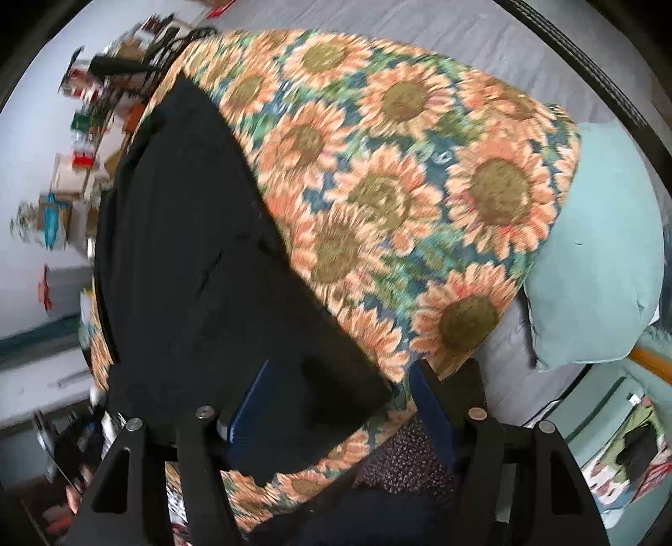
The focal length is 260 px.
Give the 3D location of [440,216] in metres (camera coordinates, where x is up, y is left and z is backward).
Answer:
(0.040, -0.061, -0.137)

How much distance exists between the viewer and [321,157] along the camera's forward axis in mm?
159

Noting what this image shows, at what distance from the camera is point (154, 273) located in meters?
0.23

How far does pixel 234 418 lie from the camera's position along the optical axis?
0.07 meters

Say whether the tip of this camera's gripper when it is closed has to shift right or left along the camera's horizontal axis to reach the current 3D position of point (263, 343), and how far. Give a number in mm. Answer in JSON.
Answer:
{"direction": "left", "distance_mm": 51}

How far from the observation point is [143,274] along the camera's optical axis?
9.18 inches

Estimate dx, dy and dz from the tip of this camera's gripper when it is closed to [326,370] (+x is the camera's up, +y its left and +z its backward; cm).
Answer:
(-2.0, 0.7, -3.8)

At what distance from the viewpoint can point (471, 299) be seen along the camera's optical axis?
0.14m

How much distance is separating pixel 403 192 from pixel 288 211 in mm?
79

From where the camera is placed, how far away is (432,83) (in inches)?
4.82

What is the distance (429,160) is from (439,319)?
3.79 inches

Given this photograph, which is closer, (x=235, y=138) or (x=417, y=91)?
(x=417, y=91)

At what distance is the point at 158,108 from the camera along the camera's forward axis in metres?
0.23

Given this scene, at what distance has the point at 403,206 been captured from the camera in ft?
0.47

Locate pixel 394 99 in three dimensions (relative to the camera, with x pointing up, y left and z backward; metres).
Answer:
(0.122, -0.039, -0.134)

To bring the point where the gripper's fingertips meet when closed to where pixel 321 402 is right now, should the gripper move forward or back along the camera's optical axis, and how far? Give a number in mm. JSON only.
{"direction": "forward", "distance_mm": 40}

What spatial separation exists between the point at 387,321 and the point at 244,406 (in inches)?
4.10

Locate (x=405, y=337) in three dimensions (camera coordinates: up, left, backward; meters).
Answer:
(-0.032, -0.043, -0.154)

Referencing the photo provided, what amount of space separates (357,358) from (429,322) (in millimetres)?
53

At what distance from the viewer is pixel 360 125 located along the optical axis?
0.15 metres

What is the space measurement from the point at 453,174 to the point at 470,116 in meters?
0.04

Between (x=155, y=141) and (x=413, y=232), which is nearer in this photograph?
(x=413, y=232)

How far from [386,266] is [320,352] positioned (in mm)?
70

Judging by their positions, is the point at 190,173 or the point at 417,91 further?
the point at 190,173

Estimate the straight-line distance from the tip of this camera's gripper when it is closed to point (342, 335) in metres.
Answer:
0.04
